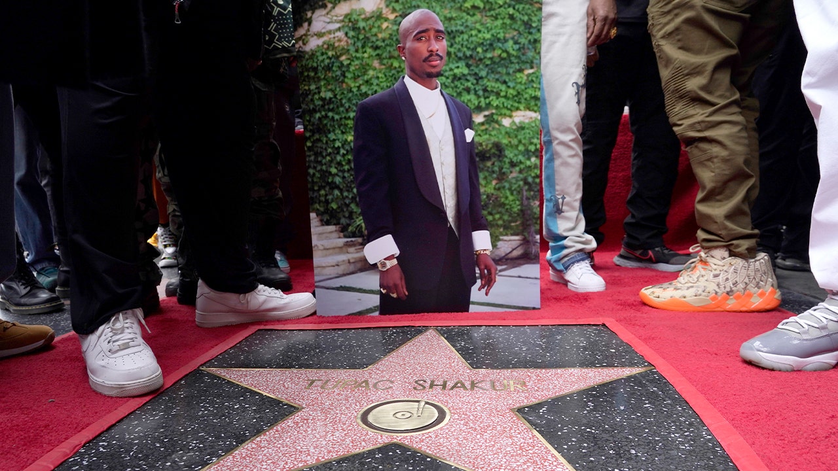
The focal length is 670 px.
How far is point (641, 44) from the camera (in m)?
2.210
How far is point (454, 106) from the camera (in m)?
1.688
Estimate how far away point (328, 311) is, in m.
1.767
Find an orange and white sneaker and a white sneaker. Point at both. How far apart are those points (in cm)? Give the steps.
Orange and white sneaker: pixel (717, 285), depth ≈ 169.4 cm
White sneaker: pixel (250, 306), depth ≈ 174.6 cm
Gap across the image ≈ 120.4 cm
Depth gap = 174.6 - 169.4 = 5.2 cm
Total distance = √(gap across the image² + depth gap²) = √(120.4² + 5.2²) = 120.5 cm
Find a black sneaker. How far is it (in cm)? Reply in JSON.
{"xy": [653, 259], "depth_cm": 235.4}
